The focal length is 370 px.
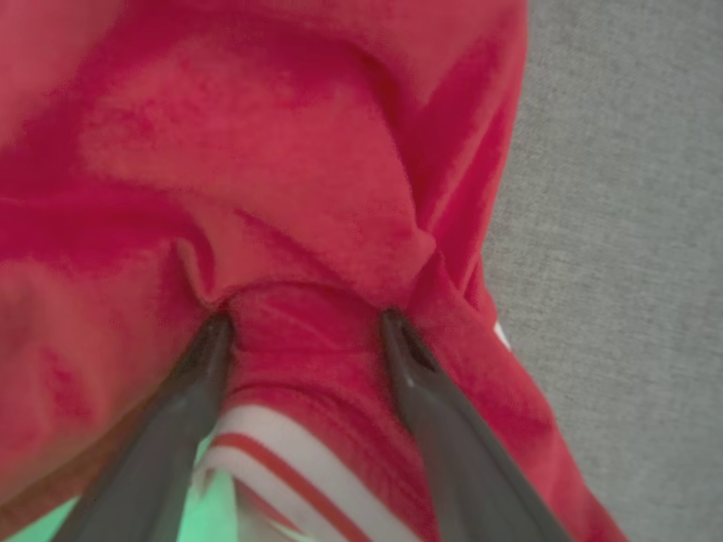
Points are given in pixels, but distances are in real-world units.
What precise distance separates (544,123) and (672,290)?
0.057 metres

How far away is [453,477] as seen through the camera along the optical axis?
0.218 ft

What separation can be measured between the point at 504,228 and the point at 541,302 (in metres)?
0.022

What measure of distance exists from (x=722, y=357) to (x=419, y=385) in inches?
3.73

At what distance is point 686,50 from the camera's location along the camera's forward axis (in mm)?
101

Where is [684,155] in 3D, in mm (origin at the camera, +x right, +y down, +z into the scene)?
(84, -30, 103)

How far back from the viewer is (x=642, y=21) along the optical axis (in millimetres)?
98

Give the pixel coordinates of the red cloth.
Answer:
(254, 151)

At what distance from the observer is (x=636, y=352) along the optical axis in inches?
4.21

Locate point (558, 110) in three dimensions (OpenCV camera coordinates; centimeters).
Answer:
(4.9, -4.0, 9.7)

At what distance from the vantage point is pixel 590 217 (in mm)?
101

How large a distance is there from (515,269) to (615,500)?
0.246 feet

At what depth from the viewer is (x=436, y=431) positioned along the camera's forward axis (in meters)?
0.073

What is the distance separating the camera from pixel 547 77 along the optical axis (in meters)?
0.096

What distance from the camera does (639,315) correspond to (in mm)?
106
